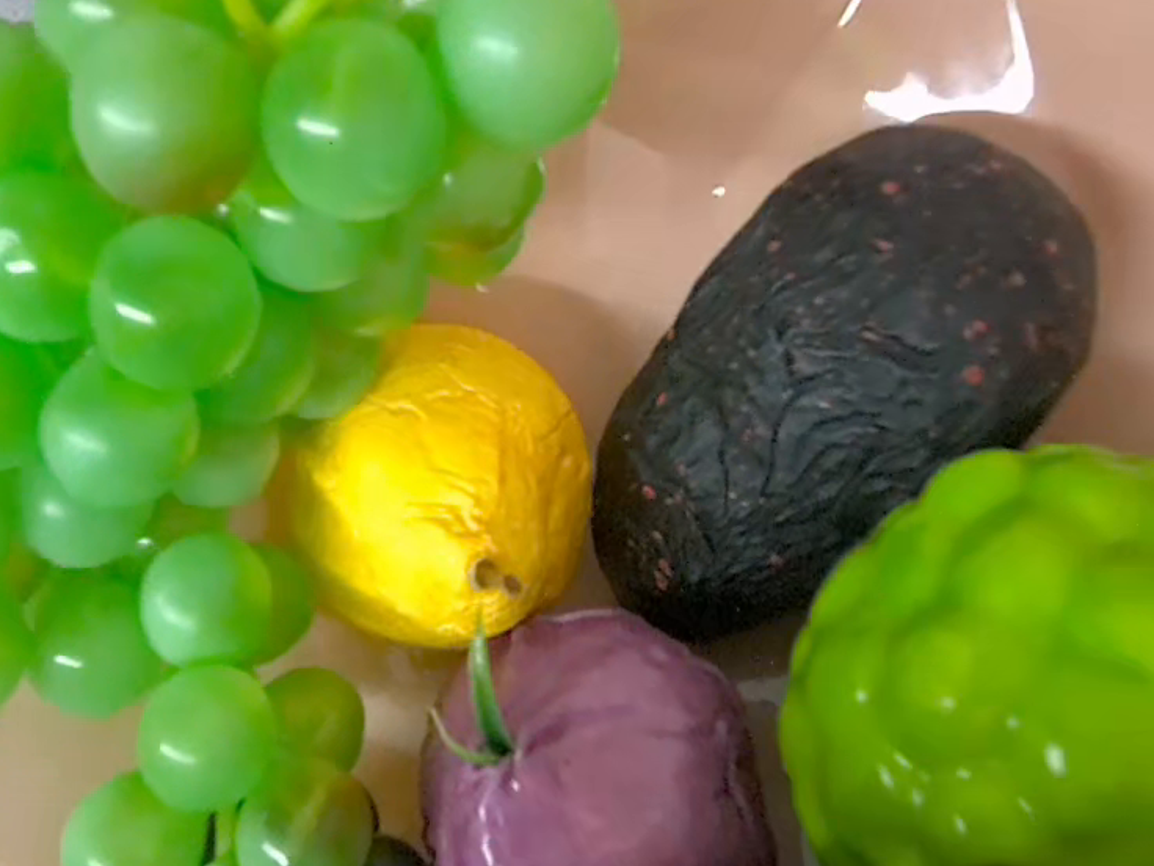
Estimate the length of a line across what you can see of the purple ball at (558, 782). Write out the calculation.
Physical span ≈ 4.5 cm
Edges: (427, 824), (749, 723)
Span in the image = √((749 − 427)² + (824 − 723)²) = 337 px
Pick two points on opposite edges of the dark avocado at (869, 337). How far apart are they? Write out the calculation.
Physical span ≈ 8.2 cm
Edges: (594, 544), (1063, 192)
Span in the image = √((1063 − 594)² + (544 − 192)²) = 586 px
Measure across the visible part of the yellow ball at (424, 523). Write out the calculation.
Physical span ≈ 4.5 cm
Edges: (339, 616), (556, 381)
Span in the image = √((556 − 339)² + (616 − 381)²) = 320 px
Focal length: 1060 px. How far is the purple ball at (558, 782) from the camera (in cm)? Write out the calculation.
Depth = focal length × physical span ÷ span in the image = 1060 × 4.5 ÷ 337 = 14.2 cm
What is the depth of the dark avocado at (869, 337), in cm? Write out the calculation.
Depth = focal length × physical span ÷ span in the image = 1060 × 8.2 ÷ 586 = 14.8 cm
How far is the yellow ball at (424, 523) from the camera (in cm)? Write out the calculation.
Depth = focal length × physical span ÷ span in the image = 1060 × 4.5 ÷ 320 = 14.9 cm
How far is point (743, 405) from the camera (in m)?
0.147
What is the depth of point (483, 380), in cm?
15.3
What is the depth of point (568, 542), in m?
0.156
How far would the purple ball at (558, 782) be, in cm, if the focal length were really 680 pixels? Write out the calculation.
Depth = focal length × physical span ÷ span in the image = 680 × 4.5 ÷ 337 = 9.1 cm
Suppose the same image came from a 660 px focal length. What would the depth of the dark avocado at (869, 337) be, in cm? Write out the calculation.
Depth = focal length × physical span ÷ span in the image = 660 × 8.2 ÷ 586 = 9.2 cm
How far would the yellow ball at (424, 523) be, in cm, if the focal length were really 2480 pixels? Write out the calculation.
Depth = focal length × physical span ÷ span in the image = 2480 × 4.5 ÷ 320 = 34.9 cm
